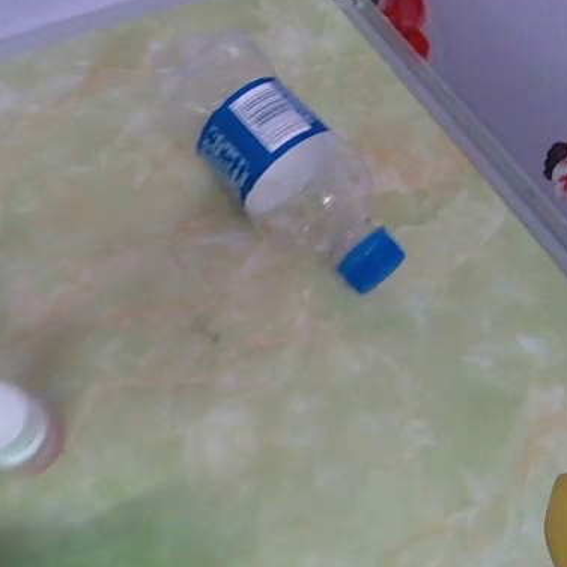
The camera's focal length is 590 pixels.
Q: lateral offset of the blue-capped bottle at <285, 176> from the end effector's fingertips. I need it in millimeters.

right by 17 mm

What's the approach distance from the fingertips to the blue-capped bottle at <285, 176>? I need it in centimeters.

20.1 cm

